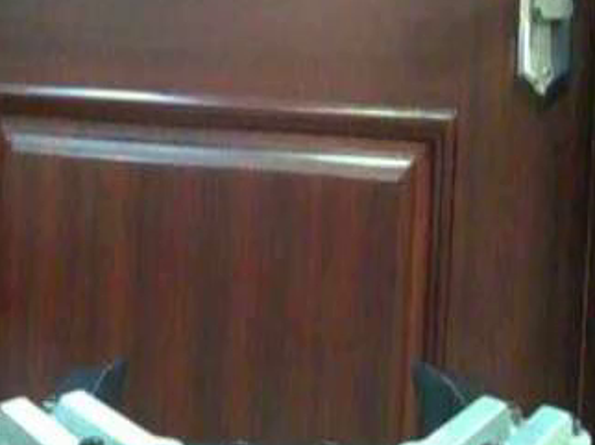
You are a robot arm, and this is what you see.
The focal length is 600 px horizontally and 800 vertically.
the dark door located at 215,96 distance from viewpoint: 54.5 cm
point 191,355 observed depth: 56.4 cm
distance camera to point 400,50: 54.4 cm
depth of point 13,346: 56.0 cm
depth to point 163,82: 54.3 cm
measured depth of point 187,17: 54.0 cm
point 156,119 distance from lens: 54.6 cm
lens-to-point 551,246 distance: 55.5 cm
